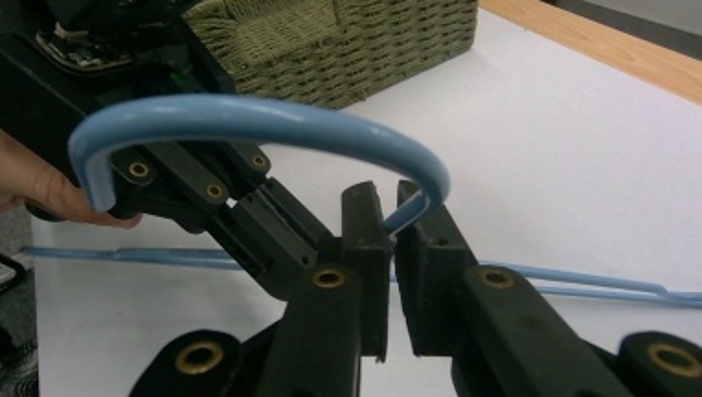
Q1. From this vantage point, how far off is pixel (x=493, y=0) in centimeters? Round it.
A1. Roughly 51 centimetres.

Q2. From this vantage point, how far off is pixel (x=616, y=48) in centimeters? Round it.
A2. Roughly 42 centimetres.

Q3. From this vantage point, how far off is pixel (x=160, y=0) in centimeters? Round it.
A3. Roughly 12 centimetres.

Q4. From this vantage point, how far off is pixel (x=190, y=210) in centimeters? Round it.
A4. Roughly 13 centimetres.

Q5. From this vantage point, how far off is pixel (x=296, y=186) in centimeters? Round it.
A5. Roughly 31 centimetres.

